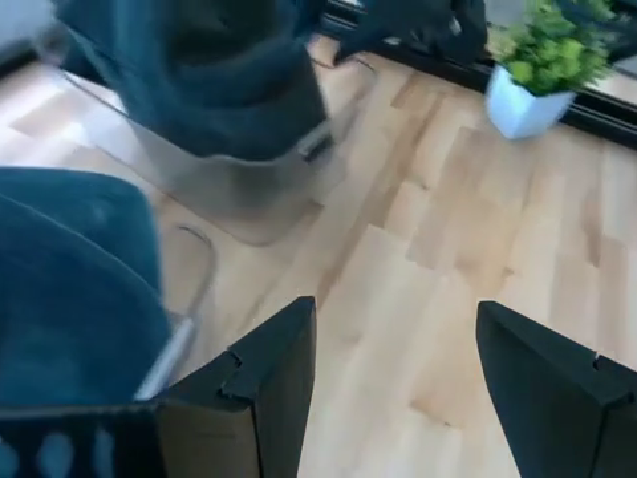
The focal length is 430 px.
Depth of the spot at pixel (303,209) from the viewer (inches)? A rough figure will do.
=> about 16 in
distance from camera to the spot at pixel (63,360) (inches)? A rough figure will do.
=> about 9 in
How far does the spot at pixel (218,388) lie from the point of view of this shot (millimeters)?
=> about 64 mm
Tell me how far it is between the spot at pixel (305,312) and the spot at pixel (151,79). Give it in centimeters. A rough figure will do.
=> about 29 cm
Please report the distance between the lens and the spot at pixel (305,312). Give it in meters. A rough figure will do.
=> about 0.09 m
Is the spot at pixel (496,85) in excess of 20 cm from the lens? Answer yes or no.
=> yes
